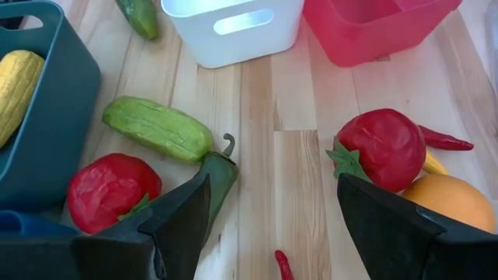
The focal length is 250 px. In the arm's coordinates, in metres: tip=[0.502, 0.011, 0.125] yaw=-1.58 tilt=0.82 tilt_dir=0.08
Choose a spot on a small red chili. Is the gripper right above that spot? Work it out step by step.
Small red chili: at (284, 264)
Going straight down, the gripper lands at: (277, 227)
Offset right in the picture ≈ 0.004 m
Offset up in the picture ≈ -0.029 m
Picture right, in the arm's axes = (cos(yaw), sin(yaw)) = (cos(-1.58), sin(-1.58)) = (-0.009, -1.000)
Picture up, in the arm's axes = (-sin(yaw), cos(yaw)) = (1.000, -0.009)
Move = offset right × picture right + offset up × picture up = 0.004 × (-0.009, -1.000) + (-0.029) × (1.000, -0.009) = (-0.029, -0.004) m
Target = tip + move = (0.502, 0.011) + (-0.029, -0.004) = (0.473, 0.007) m
Length of the move = √((-0.029)² + (-0.004)²) = 0.029 m
Lined up (within 0.02 m)? 0.029 ≥ 0.02, so no
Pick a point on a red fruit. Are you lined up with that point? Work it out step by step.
Red fruit: at (113, 190)
Going straight down, the gripper lands at: (277, 227)
Offset right in the picture ≈ -0.120 m
Offset up in the picture ≈ 0.020 m
Picture right, in the arm's axes = (cos(yaw), sin(yaw)) = (cos(-1.58), sin(-1.58)) = (-0.009, -1.000)
Picture up, in the arm's axes = (-sin(yaw), cos(yaw)) = (1.000, -0.009)
Move = offset right × picture right + offset up × picture up = -0.120 × (-0.009, -1.000) + 0.020 × (1.000, -0.009) = (0.021, 0.120) m
Target = tip + move = (0.502, 0.011) + (0.021, 0.120) = (0.523, 0.131) m
Length of the move = √(0.021² + 0.120²) = 0.122 m
Lined up (within 0.02 m)? 0.122 ≥ 0.02, so no
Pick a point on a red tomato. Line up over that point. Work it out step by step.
Red tomato: at (385, 148)
Going straight down, the gripper lands at: (277, 227)
Offset right in the picture ≈ 0.079 m
Offset up in the picture ≈ 0.044 m
Picture right, in the arm's axes = (cos(yaw), sin(yaw)) = (cos(-1.58), sin(-1.58)) = (-0.009, -1.000)
Picture up, in the arm's axes = (-sin(yaw), cos(yaw)) = (1.000, -0.009)
Move = offset right × picture right + offset up × picture up = 0.079 × (-0.009, -1.000) + 0.044 × (1.000, -0.009) = (0.043, -0.079) m
Target = tip + move = (0.502, 0.011) + (0.043, -0.079) = (0.545, -0.068) m
Length of the move = √(0.043² + (-0.079)²) = 0.090 m
Lined up before moving (within 0.02 m)? 0.090 ≥ 0.02, so no
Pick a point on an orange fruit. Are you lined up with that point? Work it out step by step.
Orange fruit: at (455, 198)
Going straight down, the gripper lands at: (277, 227)
Offset right in the picture ≈ 0.123 m
Offset up in the picture ≈ 0.010 m
Picture right, in the arm's axes = (cos(yaw), sin(yaw)) = (cos(-1.58), sin(-1.58)) = (-0.009, -1.000)
Picture up, in the arm's axes = (-sin(yaw), cos(yaw)) = (1.000, -0.009)
Move = offset right × picture right + offset up × picture up = 0.123 × (-0.009, -1.000) + 0.010 × (1.000, -0.009) = (0.009, -0.123) m
Target = tip + move = (0.502, 0.011) + (0.009, -0.123) = (0.511, -0.112) m
Length of the move = √(0.009² + (-0.123)²) = 0.123 m
Lined up (within 0.02 m)? 0.123 ≥ 0.02, so no
